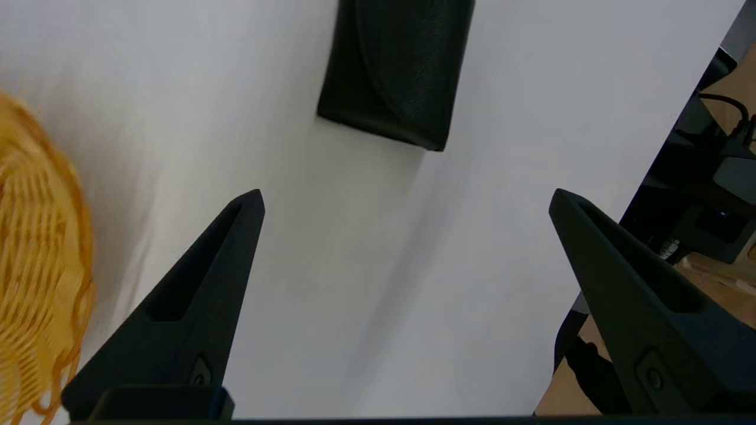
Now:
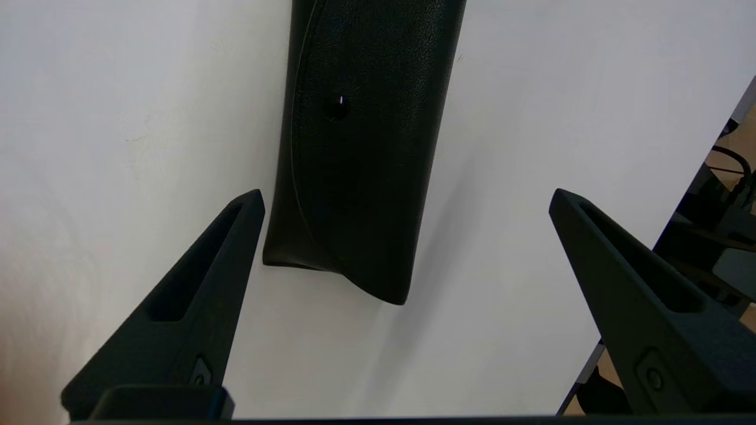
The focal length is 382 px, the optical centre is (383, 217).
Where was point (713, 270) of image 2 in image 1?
[714, 178]
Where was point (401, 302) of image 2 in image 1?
[441, 149]
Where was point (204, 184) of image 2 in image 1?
[269, 37]
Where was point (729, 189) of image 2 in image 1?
[727, 131]
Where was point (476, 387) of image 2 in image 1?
[497, 273]
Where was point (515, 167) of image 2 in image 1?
[539, 52]
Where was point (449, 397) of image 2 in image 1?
[472, 280]
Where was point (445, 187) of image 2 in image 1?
[477, 64]
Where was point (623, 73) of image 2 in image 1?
out of view
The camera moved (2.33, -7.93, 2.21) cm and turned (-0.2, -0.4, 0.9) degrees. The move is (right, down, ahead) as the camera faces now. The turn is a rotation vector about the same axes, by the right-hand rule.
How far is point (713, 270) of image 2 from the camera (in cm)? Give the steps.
Match in image 1: (714, 178)
Lens distortion: small
With the camera's turn undone = (714, 178) rotated by (0.2, 0.4, -0.9) degrees = (718, 171)
Shift in y = 171 - 270 = -99 px
Pixels from centre = 171 - 217 = -46 px
Depth = (focal length * move down - pixels from centre * move ahead) / shift = (382 * (-7.93) - (-46) * 2.21) / (-99) = (-3029.26 - (-101.66)) / (-99) = -2927.6 / (-99) = 29.6 cm
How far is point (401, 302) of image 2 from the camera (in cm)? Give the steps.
Match in image 1: (441, 149)
Lens distortion: small
With the camera's turn undone = (441, 149) rotated by (0.2, 0.4, -0.9) degrees = (443, 147)
Shift in y = 147 - 302 = -155 px
Pixels from centre = 147 - 217 = -70 px
Depth = (focal length * move down - pixels from centre * move ahead) / shift = (382 * (-7.93) - (-70) * 2.21) / (-155) = (-3029.26 - (-154.7)) / (-155) = -2874.56 / (-155) = 18.5 cm
